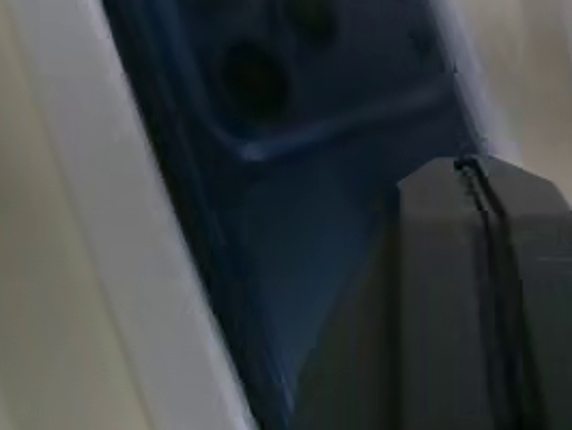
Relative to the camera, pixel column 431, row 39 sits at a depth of 6.6 inches.
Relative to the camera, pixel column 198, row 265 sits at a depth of 4.7 inches.
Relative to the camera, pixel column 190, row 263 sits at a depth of 4.6 inches.
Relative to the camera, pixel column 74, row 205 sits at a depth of 4.9 inches.
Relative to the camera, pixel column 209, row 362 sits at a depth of 4.6 inches.
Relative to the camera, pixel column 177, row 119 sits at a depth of 4.7 inches.
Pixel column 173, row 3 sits 4.9 inches from the camera.
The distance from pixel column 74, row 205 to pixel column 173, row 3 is 1.3 inches.
